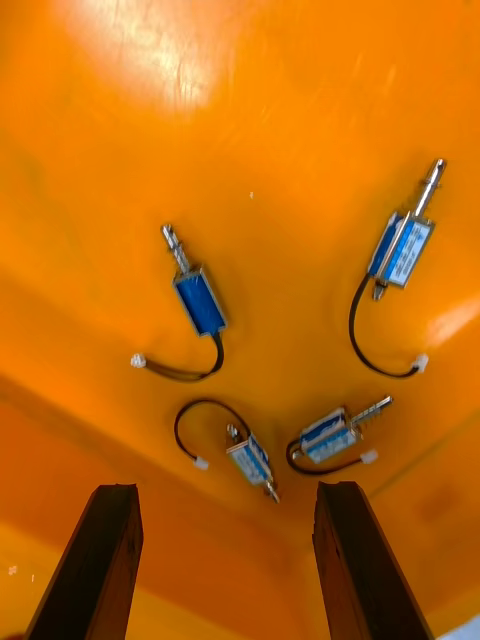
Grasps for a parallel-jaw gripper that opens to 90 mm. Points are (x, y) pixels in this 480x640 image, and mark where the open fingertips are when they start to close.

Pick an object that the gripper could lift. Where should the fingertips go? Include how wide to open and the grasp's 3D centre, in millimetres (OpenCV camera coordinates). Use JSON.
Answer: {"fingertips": [[299, 388], [378, 445]], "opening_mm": 60, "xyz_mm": [59, 57, 209]}

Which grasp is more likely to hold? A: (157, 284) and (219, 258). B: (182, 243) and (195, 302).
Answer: A

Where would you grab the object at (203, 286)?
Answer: [[153, 291], [228, 260]]

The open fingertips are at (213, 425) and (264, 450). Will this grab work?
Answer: No

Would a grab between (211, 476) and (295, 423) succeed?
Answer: No

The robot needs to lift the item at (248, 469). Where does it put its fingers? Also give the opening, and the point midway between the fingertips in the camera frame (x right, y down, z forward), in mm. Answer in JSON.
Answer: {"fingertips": [[214, 460], [277, 432]], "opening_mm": 39, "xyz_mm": [8, 75, 216]}

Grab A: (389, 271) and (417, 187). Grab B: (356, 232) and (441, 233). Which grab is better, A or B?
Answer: B

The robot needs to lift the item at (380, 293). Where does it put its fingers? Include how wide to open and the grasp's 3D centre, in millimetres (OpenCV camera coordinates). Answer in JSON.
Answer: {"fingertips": [[365, 215], [438, 246]], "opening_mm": 37, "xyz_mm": [75, -35, 170]}

